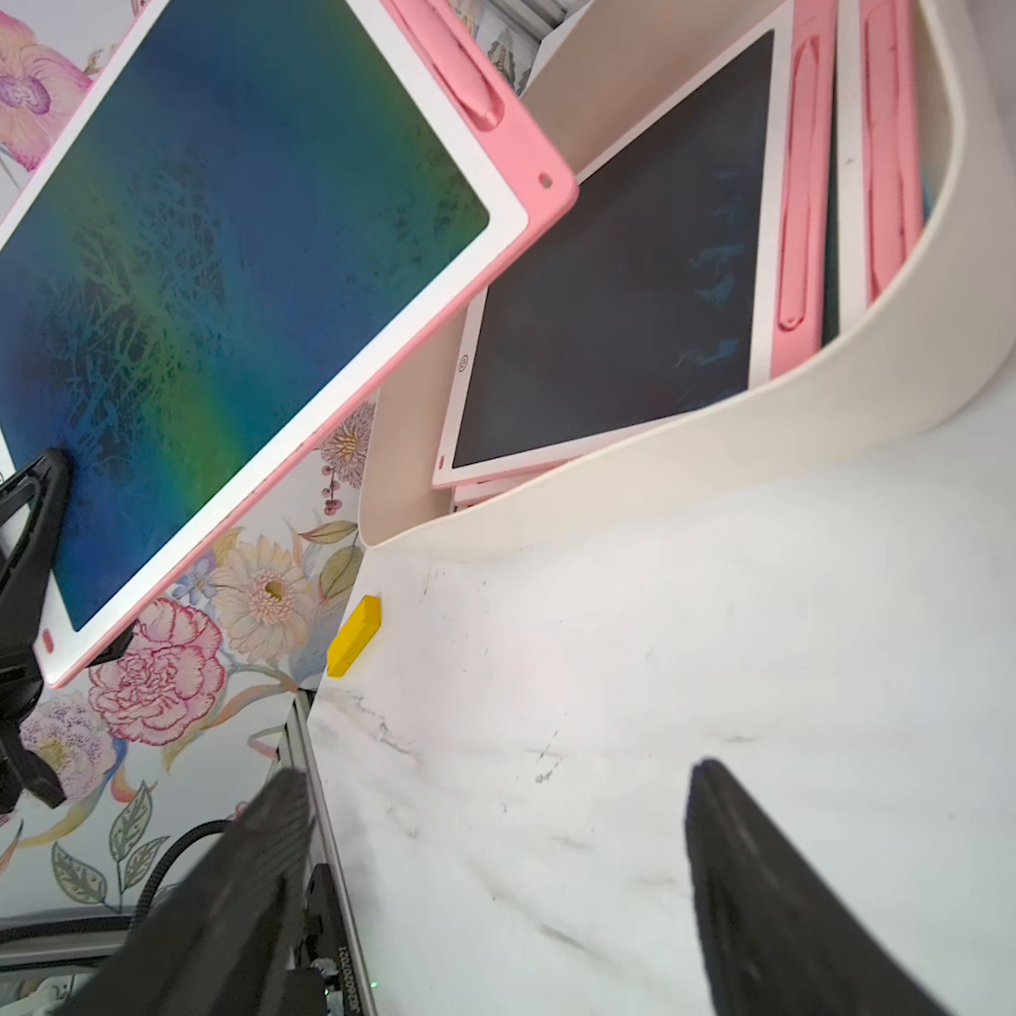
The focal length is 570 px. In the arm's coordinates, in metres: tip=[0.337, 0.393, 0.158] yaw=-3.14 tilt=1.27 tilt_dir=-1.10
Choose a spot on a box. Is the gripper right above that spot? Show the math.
Box: at (928, 378)
Going straight down, the gripper lands at: (900, 840)
Offset right in the image ≈ 0.058 m
Offset up in the image ≈ 0.102 m
Image right, in the arm's axes = (cos(yaw), sin(yaw)) = (cos(-3.14), sin(-3.14)) = (-1.000, -0.002)
Image up, in the arm's axes = (-sin(yaw), cos(yaw)) = (0.002, -1.000)
Move = offset right × image right + offset up × image up = 0.058 × (-1.000, -0.002) + 0.102 × (0.002, -1.000) = (-0.058, -0.102) m
Goal = tip + move = (0.337, 0.393) + (-0.058, -0.102) = (0.279, 0.291) m
Length of the move = √((-0.058)² + (-0.102)²) = 0.117 m
Lined up (within 0.02 m)? 0.117 ≥ 0.02, so no
